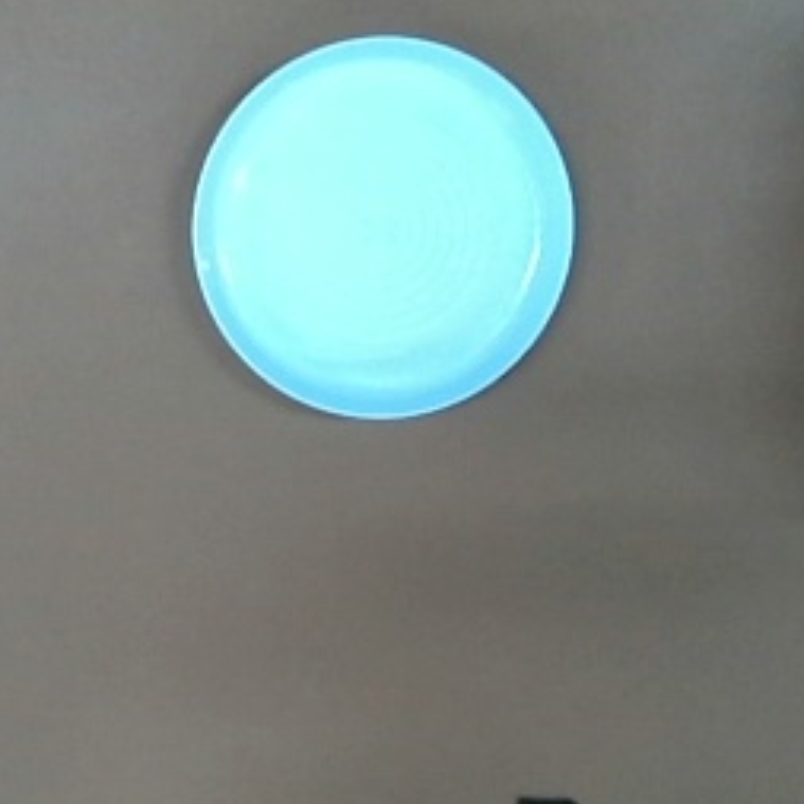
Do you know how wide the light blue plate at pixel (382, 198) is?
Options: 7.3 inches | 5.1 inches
7.3 inches
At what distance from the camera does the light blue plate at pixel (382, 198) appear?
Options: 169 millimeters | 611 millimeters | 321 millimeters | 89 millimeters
611 millimeters
